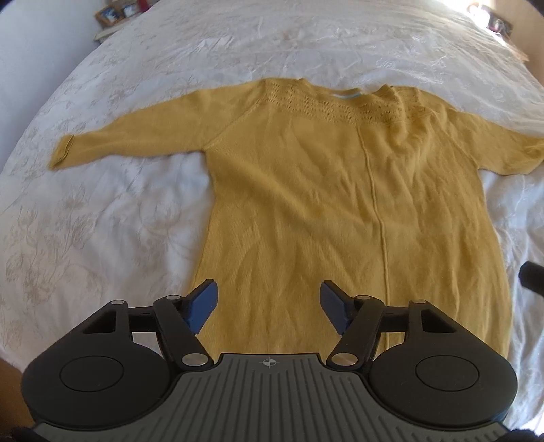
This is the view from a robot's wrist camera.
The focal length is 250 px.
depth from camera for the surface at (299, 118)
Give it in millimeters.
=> 347 mm
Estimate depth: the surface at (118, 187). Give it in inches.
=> 12.9 in
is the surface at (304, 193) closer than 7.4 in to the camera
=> Nope
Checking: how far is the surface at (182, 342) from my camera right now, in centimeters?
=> 6.8 cm
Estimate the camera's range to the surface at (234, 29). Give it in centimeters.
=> 53.1 cm
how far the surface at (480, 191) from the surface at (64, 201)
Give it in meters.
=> 0.664 m
